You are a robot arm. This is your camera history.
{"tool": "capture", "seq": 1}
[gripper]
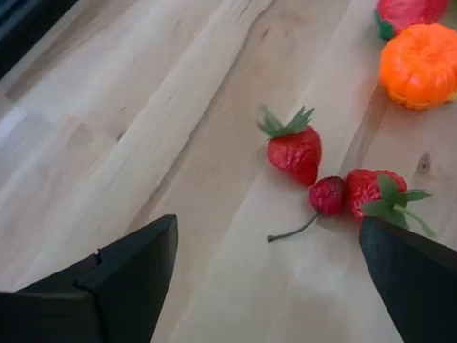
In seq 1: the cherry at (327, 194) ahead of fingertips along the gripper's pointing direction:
0.061m.
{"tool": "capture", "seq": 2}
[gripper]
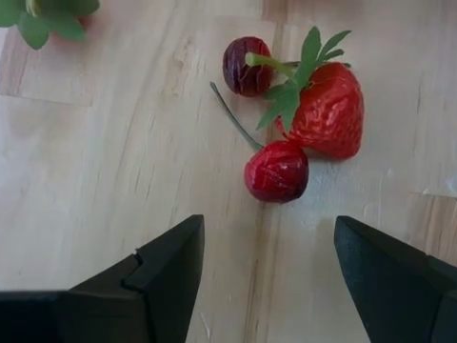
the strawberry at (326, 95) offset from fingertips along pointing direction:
0.005m.
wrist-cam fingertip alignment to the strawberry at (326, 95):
Right: 0.017m, then up: 0.045m.
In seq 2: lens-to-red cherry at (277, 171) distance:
0.106m.
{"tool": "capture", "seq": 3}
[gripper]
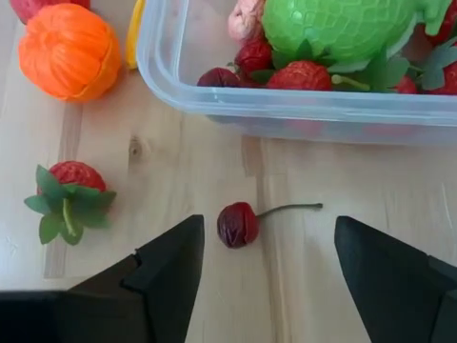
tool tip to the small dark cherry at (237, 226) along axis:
0.029m.
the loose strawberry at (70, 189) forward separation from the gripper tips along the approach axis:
0.035m.
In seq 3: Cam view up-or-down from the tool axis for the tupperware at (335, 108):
Up.
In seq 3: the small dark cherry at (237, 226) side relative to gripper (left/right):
Left.
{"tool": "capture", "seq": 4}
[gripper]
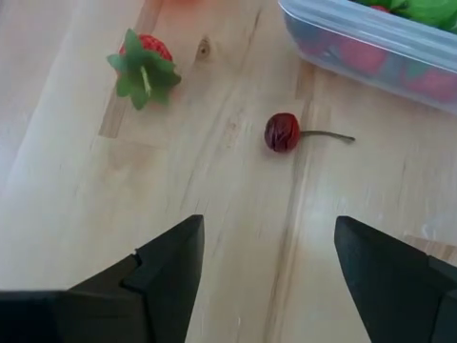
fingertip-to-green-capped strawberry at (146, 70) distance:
0.109m.
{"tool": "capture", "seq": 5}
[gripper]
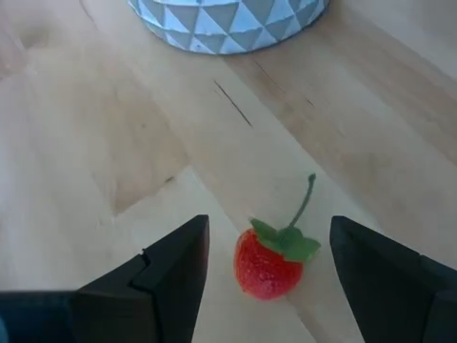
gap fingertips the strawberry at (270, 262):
0.012m.
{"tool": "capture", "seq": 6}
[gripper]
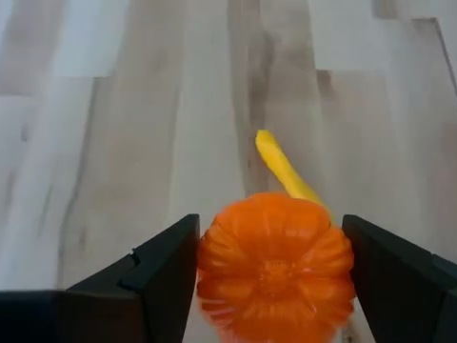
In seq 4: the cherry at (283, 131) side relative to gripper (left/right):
Right.
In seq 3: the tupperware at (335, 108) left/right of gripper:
Right.
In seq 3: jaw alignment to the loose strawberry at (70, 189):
Left: 0.090m, then up: 0.000m.
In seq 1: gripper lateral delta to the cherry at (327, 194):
Right: 0.037m.
